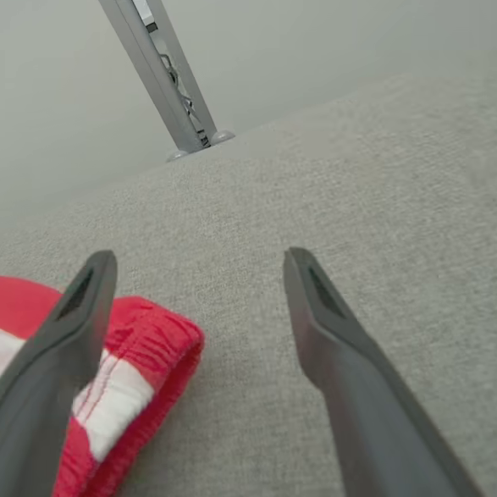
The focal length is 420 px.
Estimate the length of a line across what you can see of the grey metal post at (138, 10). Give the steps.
Actual span ~ 6.8 cm
Edges: (112, 24), (160, 0)
Apparent span = sqrt((160 - 112)**2 + (24 - 0)**2) = 54 px
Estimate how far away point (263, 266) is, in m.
0.190
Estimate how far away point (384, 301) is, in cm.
15.3
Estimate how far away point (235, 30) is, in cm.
53.9
